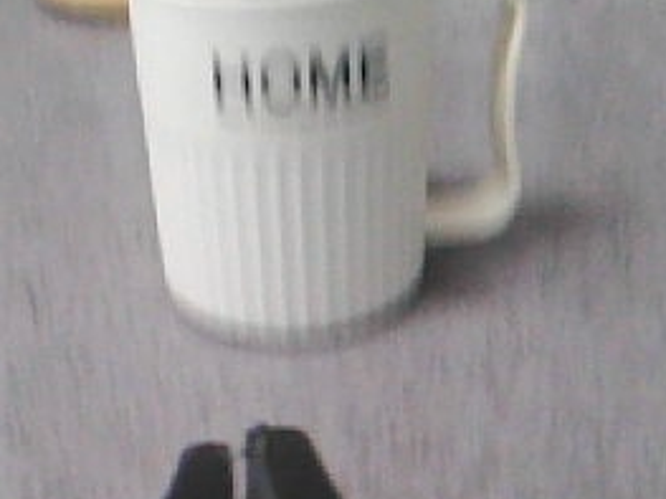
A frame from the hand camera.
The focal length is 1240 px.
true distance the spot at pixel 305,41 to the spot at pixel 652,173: 17.3 centimetres
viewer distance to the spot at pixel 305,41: 29.8 centimetres
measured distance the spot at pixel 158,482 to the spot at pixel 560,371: 10.8 centimetres
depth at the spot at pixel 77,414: 31.2 centimetres
